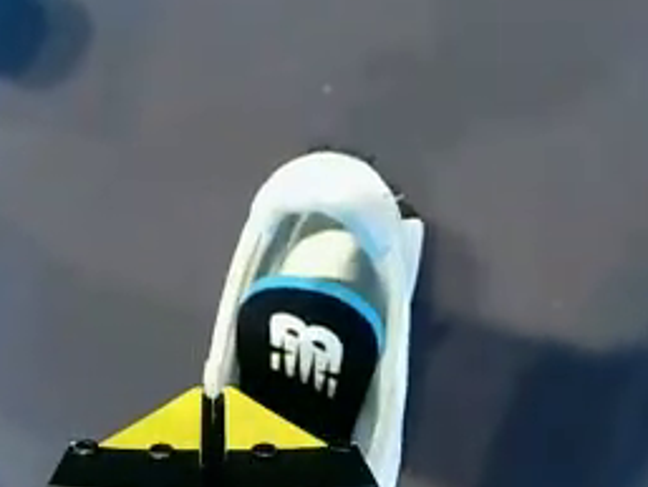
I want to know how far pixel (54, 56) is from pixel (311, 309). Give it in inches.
10.1 inches

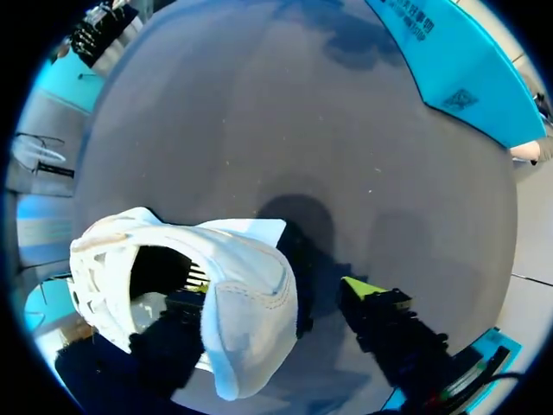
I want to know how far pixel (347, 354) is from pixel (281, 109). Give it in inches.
10.5 inches

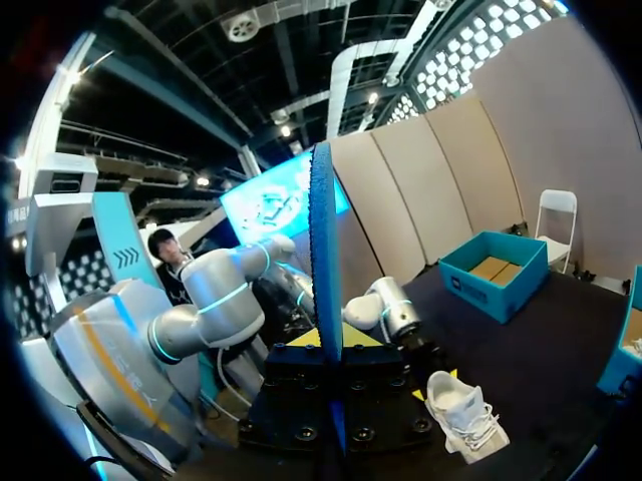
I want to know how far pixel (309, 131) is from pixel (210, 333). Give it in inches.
257.6 inches

